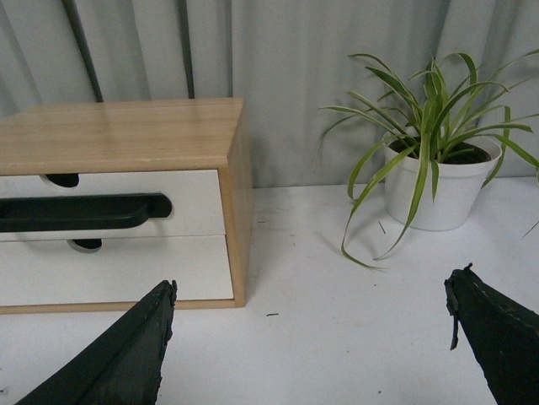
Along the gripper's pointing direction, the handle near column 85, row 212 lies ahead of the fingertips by 20.6cm.
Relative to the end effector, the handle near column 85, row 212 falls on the left.
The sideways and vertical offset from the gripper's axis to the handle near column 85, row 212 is 19.1cm left and 10.0cm down.
